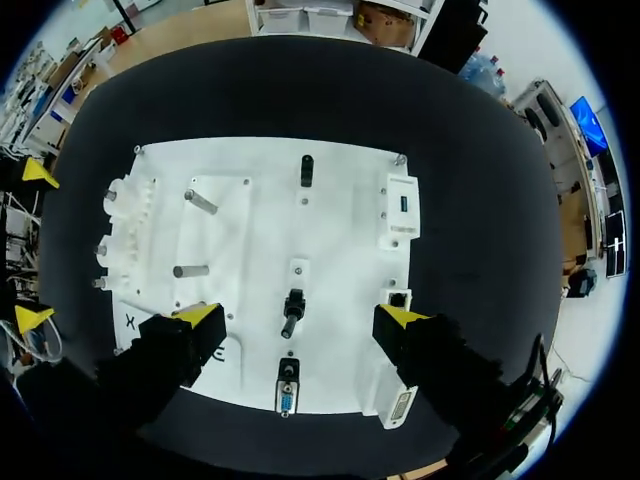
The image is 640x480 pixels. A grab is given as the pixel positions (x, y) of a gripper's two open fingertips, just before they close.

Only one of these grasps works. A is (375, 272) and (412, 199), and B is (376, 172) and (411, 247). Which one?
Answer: B

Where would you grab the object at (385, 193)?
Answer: [[365, 207], [421, 213]]

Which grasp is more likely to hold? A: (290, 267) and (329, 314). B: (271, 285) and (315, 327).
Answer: B

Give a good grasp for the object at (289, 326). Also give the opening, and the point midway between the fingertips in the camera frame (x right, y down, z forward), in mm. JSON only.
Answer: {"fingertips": [[271, 305], [319, 311]], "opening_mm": 35, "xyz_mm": [-10, 53, 146]}

